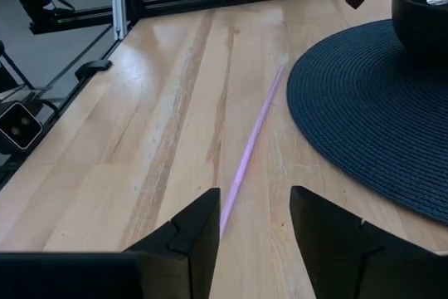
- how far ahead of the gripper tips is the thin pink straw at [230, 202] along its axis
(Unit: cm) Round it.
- Around 10 centimeters
